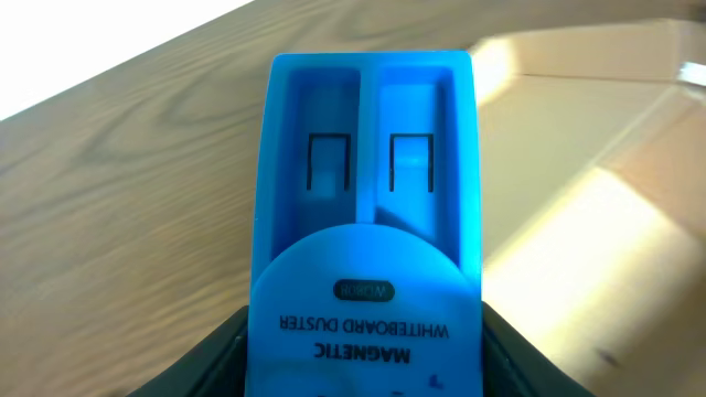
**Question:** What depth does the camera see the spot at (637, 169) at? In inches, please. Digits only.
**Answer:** 11

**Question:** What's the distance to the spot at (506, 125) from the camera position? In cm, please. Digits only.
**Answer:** 32

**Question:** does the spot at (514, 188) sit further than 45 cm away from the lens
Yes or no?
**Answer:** No

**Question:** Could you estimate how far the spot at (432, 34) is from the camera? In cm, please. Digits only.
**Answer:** 36

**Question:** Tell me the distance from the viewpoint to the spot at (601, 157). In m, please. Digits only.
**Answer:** 0.30

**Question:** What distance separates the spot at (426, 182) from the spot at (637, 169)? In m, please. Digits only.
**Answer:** 0.30

